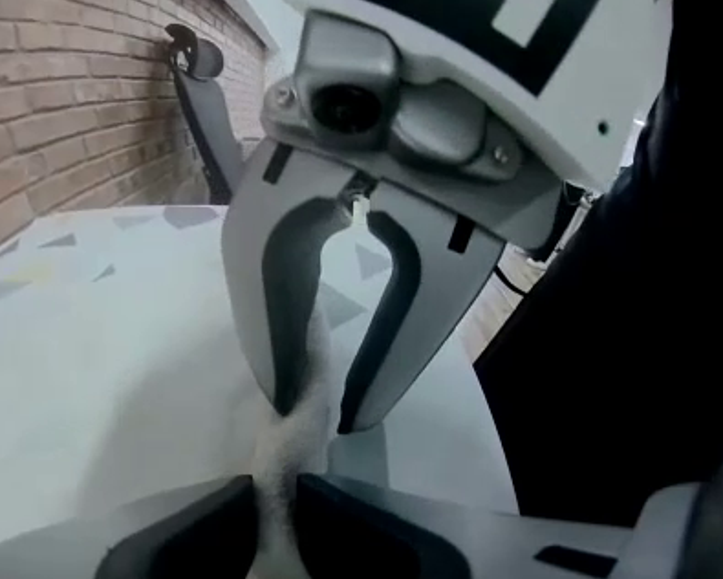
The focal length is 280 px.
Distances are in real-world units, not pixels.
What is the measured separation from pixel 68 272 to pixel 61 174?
1.136 feet

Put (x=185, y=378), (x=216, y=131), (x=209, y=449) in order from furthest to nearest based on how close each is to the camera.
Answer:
(x=216, y=131), (x=185, y=378), (x=209, y=449)

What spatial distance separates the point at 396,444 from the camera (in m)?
0.13

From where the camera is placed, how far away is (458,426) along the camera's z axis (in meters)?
0.15

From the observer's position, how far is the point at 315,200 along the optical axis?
0.12m

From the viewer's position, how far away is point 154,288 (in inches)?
7.41

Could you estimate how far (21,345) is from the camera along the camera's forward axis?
10.1 centimetres

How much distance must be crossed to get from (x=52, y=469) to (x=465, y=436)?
226 millimetres

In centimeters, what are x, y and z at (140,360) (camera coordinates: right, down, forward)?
(-13.5, 4.0, 12.9)

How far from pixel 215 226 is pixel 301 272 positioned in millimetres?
235

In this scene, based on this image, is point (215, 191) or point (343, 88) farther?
point (215, 191)

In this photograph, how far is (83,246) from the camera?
0.737ft

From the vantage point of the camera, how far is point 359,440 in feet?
0.42

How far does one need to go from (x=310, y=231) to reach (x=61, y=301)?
23.2 centimetres

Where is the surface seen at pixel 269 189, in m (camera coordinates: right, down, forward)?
(-0.037, -0.044, 0.113)

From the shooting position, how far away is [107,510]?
6.0 cm

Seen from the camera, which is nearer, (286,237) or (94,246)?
(286,237)

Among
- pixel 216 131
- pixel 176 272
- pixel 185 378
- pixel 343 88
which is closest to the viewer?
pixel 343 88

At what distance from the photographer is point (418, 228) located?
0.12 metres

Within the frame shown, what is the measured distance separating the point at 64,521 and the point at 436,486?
7.04 inches

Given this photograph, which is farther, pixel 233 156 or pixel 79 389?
pixel 233 156

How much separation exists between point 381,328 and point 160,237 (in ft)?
0.94

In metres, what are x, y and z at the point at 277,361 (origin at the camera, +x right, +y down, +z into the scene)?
(-0.037, 0.032, 0.117)
